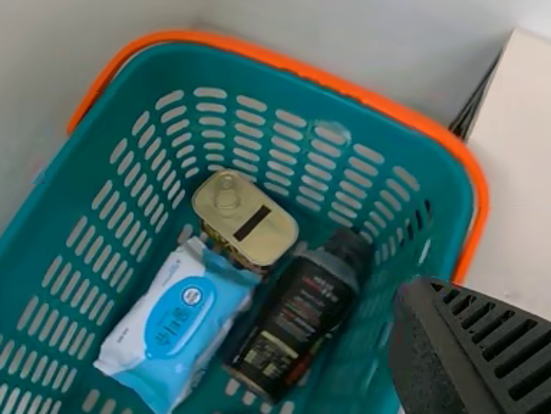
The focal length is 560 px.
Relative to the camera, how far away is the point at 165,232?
1.781 ft

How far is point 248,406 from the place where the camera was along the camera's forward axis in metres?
0.49

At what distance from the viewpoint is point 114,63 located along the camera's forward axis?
0.39 metres

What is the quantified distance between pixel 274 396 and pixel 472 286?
0.18 meters

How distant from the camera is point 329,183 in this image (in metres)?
0.50

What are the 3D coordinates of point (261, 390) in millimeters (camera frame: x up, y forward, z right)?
(-149, 446, -11)

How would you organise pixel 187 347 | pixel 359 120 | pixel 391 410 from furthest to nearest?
pixel 187 347
pixel 359 120
pixel 391 410

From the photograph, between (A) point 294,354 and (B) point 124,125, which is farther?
(A) point 294,354

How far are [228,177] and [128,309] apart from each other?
6.23 inches

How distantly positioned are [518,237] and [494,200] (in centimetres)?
3.2

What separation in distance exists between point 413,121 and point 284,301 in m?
0.18

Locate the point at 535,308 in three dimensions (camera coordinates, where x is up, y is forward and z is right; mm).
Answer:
(-72, 403, 182)

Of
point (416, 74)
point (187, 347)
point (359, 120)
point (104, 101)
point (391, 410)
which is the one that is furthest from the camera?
point (416, 74)

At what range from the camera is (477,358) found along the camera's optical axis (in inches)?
3.53

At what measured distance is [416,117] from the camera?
0.41 meters

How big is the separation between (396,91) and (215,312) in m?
0.30

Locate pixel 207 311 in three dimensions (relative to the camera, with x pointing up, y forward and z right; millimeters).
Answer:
(-90, 477, -59)

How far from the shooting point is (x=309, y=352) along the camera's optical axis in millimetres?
459

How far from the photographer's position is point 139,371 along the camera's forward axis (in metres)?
0.46

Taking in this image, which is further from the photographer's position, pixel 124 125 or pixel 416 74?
pixel 416 74

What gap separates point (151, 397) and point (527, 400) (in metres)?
0.43

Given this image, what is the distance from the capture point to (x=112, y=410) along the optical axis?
19.22 inches

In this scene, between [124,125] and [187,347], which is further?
[187,347]
